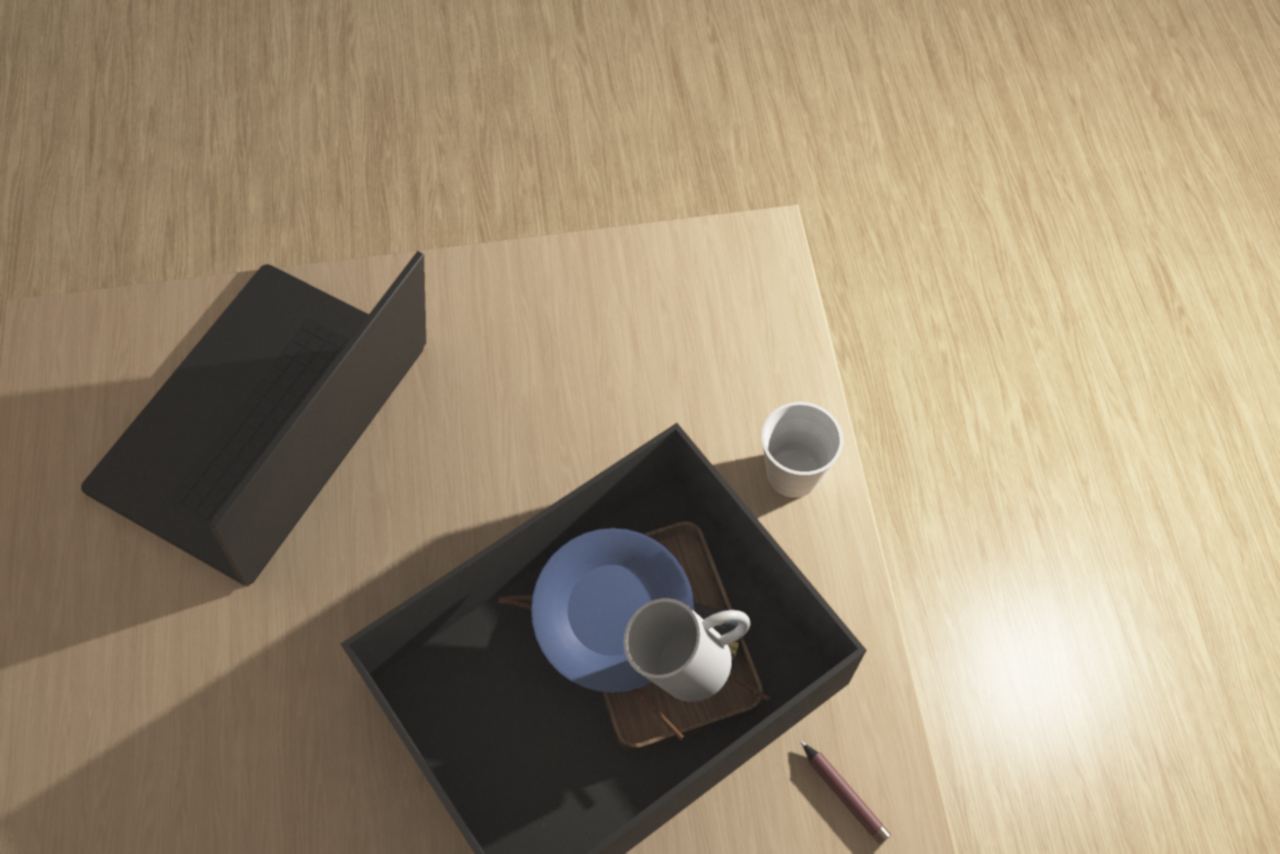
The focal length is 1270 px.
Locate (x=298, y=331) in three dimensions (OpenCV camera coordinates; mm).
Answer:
(-400, -112, 1485)

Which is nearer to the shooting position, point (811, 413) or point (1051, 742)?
point (811, 413)

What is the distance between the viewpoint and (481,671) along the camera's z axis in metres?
1.31

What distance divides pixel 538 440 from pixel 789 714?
431 millimetres

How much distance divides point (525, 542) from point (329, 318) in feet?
1.34

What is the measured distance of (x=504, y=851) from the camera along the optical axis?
1.23 metres

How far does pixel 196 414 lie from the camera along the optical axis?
1.44 metres

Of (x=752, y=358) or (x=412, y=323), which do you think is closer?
(x=412, y=323)

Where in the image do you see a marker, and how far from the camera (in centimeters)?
(846, 794), 123.9 centimeters

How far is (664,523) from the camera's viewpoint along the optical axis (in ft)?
4.54

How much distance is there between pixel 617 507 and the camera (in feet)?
4.50

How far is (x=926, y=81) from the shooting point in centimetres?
250.0

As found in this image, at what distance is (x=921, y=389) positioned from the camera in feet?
7.19

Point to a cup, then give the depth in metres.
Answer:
(800,447), 1.415 metres

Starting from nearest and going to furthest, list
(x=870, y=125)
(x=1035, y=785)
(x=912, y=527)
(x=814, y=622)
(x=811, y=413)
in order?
(x=814, y=622), (x=811, y=413), (x=1035, y=785), (x=912, y=527), (x=870, y=125)

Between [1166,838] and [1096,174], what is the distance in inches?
47.72

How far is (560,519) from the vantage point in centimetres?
129.6

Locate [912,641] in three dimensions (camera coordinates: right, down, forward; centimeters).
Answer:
(42.8, 33.7, 198.9)

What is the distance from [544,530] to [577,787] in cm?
25.7
